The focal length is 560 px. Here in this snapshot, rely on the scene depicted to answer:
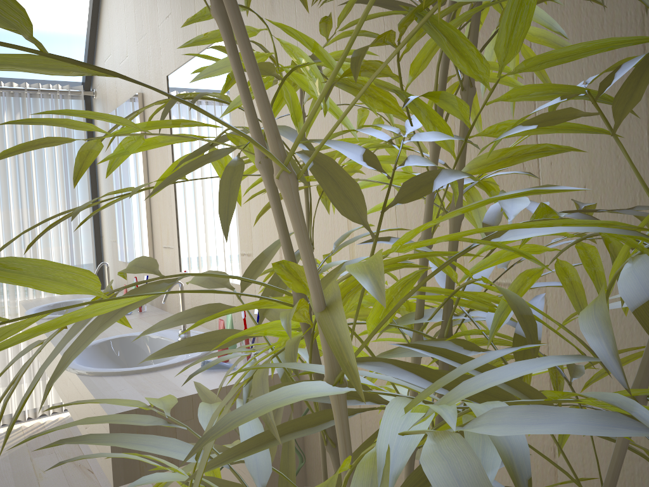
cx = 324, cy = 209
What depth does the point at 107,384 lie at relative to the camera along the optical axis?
1.59 meters

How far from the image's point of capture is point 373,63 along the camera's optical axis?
0.35 metres

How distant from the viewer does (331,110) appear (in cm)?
45

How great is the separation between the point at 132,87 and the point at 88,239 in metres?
1.23

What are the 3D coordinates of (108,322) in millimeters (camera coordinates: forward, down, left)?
(348, 70, 134)

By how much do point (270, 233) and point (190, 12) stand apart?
1015 mm

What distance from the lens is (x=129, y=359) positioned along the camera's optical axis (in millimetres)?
2115

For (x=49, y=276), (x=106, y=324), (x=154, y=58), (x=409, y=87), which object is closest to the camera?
(x=49, y=276)

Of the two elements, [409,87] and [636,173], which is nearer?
[636,173]

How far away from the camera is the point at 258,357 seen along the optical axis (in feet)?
5.81

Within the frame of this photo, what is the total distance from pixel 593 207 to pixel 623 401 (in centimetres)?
36

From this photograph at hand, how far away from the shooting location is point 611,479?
317 mm

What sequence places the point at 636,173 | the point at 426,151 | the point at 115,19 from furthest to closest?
the point at 115,19
the point at 426,151
the point at 636,173

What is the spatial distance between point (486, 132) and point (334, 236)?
1.04 metres

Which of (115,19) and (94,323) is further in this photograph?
(115,19)

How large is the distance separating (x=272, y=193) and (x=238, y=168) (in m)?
0.08

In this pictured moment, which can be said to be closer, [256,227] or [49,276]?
[49,276]

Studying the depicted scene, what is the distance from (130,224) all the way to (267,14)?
1.77 meters

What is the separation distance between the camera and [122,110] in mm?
3050

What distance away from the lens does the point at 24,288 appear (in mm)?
3443

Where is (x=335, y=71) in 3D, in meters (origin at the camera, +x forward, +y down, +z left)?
(0.25, -0.06, 0.00)

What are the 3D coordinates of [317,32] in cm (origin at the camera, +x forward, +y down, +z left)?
(145, -46, 2)

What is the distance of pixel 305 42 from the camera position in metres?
0.42
